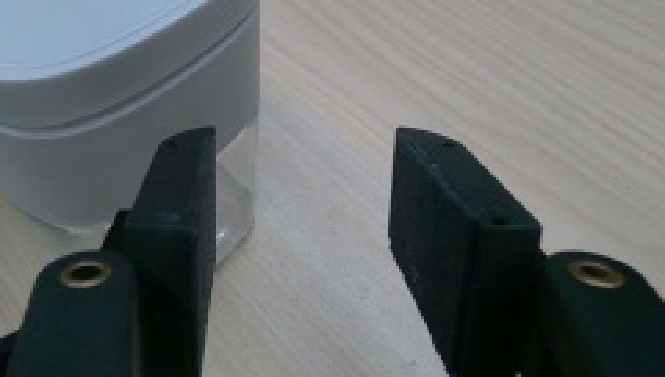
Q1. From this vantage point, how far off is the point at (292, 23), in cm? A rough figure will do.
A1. 27 cm

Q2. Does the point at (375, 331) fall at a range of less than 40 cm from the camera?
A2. yep

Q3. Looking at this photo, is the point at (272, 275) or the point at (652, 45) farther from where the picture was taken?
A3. the point at (652, 45)

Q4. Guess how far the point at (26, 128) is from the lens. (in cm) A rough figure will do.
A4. 11 cm

